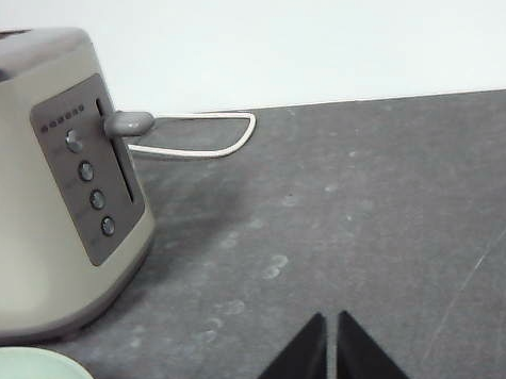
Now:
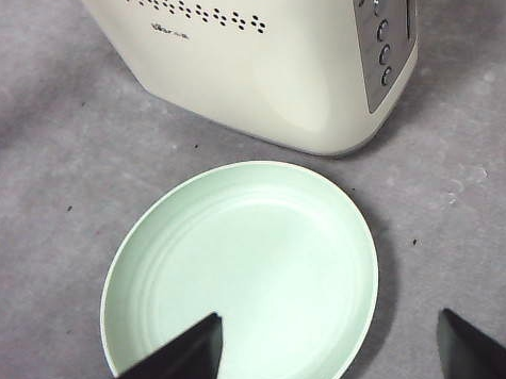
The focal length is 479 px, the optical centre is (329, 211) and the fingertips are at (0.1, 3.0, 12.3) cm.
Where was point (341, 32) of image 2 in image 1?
[25, 156]
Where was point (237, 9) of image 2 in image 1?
out of view
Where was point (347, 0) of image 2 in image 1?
[22, 117]
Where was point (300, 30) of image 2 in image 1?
out of view
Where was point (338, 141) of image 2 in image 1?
[60, 307]
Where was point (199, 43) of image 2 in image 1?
out of view
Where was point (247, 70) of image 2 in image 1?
out of view
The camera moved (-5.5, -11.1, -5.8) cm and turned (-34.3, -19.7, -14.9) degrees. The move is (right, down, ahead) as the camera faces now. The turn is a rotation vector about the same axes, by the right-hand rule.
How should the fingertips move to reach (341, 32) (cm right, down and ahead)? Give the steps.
Same point in image 1: (25, 156)
Lens distortion: small
Without the rotation = (25, 156) rotated by (34.3, 19.7, 14.9) degrees = (231, -241)
Shift in y = -241 - 32 = -273 px
Pixels from centre = -241 - 211 = -452 px
Depth = (focal length × move down - pixels from centre × move ahead) / shift = (479 × (-11.1) - (-452) × (-5.8)) / (-273) = (-5316.9 - 2621.6) / (-273) = -7938.5 / (-273) = 29.1 cm
Right of the camera = (x - centre x) × depth / focal length = (341 - 329) × 29.1 / 479 = 0.7 cm
Down from the camera = (y - centre y) × depth / focal length = (32 - 211) × 29.1 / 479 = -10.9 cm
Offset = (right, down, depth) - fingertips = (0.7, -10.9, 29.1) - (0.1, 3.0, 12.3) = (0.6, -13.9, 16.8) cm
Is that point where the fingertips would close? no
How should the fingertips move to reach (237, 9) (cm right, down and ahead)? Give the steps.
Same point in image 1: out of view, so can't triangulate
Depth ≈ 27.8 cm
Right of the camera = (x - centre x) × depth / focal length = (237 - 329) × 27.8 / 479 = -5.3 cm
Down from the camera = (y - centre y) × depth / focal length = (9 - 211) × 27.8 / 479 = -11.7 cm
Offset = (right, down, depth) - fingertips = (-5.3, -11.7, 27.8) - (0.1, 3.0, 12.3) = (-5.4, -14.7, 15.5) cm
Is that point where the fingertips would close? no
